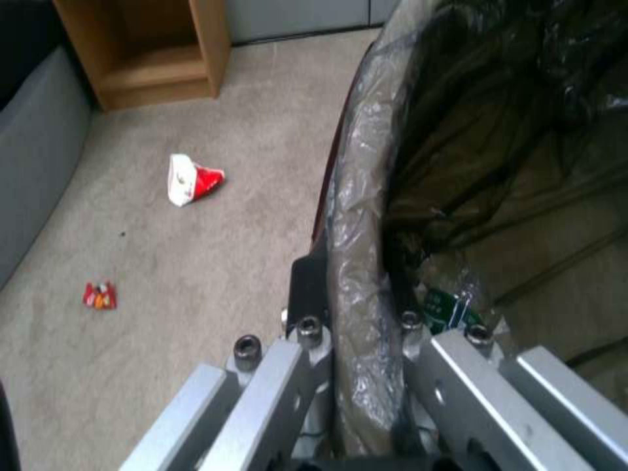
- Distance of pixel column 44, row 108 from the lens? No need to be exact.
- 79 cm, roughly.
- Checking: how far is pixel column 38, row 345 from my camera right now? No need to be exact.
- The camera is 61 cm from pixel column 38, row 345.
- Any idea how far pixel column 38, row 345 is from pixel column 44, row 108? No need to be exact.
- About 46 cm.
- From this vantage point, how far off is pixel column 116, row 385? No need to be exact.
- Roughly 55 cm from the viewpoint.
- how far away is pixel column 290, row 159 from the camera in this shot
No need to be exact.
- 85 cm, roughly.
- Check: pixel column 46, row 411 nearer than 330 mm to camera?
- no
